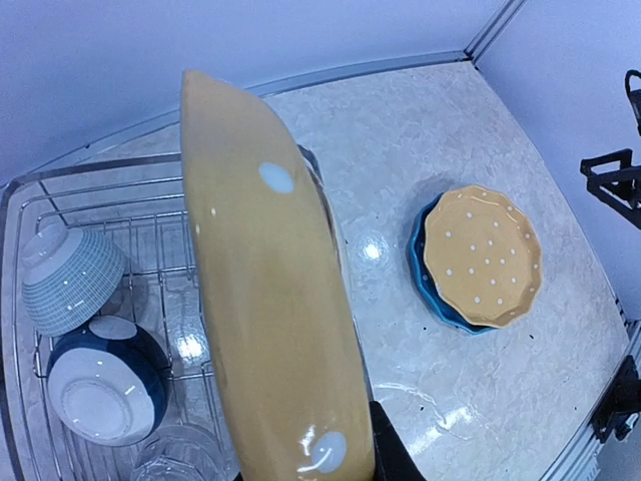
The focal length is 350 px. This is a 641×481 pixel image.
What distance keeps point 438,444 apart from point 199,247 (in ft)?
1.39

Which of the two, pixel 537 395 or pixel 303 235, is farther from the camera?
pixel 537 395

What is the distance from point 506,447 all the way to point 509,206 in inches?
13.48

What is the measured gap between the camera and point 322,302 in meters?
0.07

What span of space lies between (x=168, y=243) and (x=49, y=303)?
167 mm

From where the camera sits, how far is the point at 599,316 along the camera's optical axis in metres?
0.52

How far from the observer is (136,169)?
0.39 m

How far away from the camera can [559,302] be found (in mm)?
494

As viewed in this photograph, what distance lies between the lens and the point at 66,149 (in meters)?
0.38

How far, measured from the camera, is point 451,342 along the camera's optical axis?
418 mm

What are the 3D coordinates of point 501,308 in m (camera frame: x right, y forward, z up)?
(0.236, 0.419, -0.088)

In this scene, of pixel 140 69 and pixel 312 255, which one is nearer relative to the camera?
pixel 312 255

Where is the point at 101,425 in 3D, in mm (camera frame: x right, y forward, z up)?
(-166, 206, -139)

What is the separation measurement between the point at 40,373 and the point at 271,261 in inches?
15.21

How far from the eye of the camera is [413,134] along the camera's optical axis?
0.52 m

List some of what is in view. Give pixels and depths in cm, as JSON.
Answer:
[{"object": "striped teal bowl", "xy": [70, 276], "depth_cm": 22.5}, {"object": "dark white-lined bowl", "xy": [105, 381], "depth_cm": 20.9}, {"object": "blue plate", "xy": [426, 286], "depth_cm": 41.1}]

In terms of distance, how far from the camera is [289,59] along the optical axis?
0.47 meters

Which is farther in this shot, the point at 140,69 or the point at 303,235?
the point at 140,69
